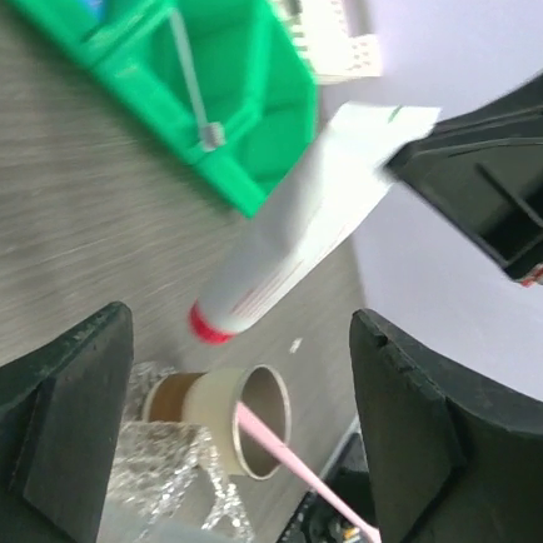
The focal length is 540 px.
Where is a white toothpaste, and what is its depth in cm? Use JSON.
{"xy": [338, 183], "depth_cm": 18.3}
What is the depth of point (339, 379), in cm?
73.6
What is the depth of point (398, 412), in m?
0.10
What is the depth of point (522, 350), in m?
0.82
